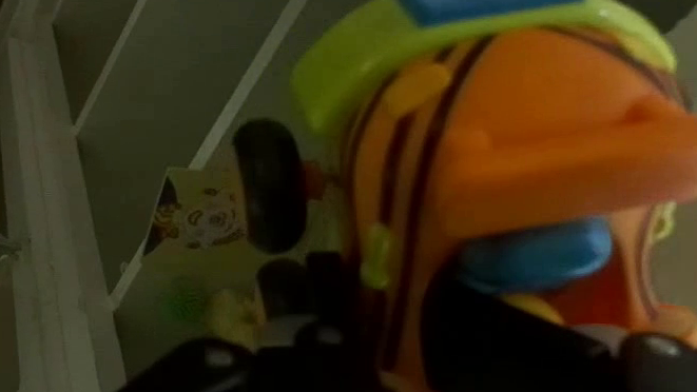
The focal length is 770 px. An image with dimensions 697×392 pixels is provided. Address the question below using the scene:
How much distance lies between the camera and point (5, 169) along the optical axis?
2.972 feet

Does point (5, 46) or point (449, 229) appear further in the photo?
point (5, 46)

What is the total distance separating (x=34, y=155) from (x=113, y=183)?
4.69 inches

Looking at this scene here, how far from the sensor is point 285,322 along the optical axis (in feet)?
0.488

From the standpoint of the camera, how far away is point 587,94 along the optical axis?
13.5cm

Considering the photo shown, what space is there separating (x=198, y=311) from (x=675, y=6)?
0.495 meters

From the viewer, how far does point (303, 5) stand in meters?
0.558

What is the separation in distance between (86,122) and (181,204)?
0.304 meters

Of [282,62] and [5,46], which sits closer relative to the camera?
[282,62]

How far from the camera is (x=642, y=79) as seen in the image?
13.9cm

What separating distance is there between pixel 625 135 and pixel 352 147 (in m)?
0.044

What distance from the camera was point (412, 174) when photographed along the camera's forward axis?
13.1 cm

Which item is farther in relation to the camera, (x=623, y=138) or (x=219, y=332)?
(x=219, y=332)

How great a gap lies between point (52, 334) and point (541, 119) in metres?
0.619

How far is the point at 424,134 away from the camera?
12.9 centimetres

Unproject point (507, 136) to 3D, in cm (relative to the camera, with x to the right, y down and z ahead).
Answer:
(2.5, -1.0, 12.9)

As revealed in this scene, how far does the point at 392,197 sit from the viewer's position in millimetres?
133

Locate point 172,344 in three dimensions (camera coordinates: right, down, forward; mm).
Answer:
(-161, 136, 692)

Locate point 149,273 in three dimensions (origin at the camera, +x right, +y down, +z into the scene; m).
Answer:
(-0.176, 0.069, 0.666)

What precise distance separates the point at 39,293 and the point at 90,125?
23.3 cm

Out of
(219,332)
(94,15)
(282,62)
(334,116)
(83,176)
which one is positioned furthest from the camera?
(94,15)

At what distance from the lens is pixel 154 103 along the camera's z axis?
776 millimetres

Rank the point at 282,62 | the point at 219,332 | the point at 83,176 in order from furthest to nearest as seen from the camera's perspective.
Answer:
the point at 83,176 → the point at 219,332 → the point at 282,62
